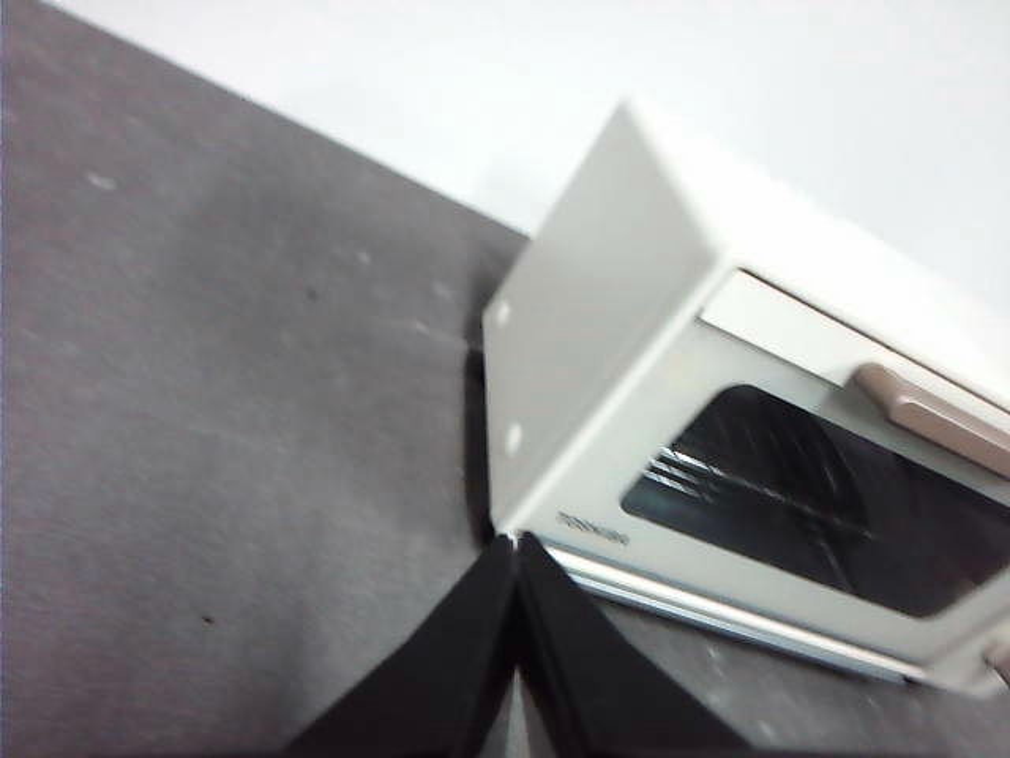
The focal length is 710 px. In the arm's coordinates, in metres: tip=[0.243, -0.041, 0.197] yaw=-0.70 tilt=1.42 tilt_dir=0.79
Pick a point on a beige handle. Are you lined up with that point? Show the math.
Beige handle: at (906, 403)
Going straight down, the gripper lands: below the picture
Gap right in the picture ≈ 0.156 m
Gap up in the picture ≈ 0.139 m
Picture right, in the arm's axes = (cos(yaw), sin(yaw)) = (cos(-0.70), sin(-0.70)) = (0.765, -0.644)
Picture up, in the arm's axes = (-sin(yaw), cos(yaw)) = (0.644, 0.765)
Move = gap right × picture right + gap up × picture up = 0.156 × (0.765, -0.644) + 0.139 × (0.644, 0.765) = (0.209, 0.006) m
Goal = tip + move = (0.243, -0.041) + (0.209, 0.006) = (0.452, -0.035) m
Length of the move = √(0.209² + 0.006²) = 0.209 m
Lined up (within 0.02 m)? 0.209 ≥ 0.02, so no
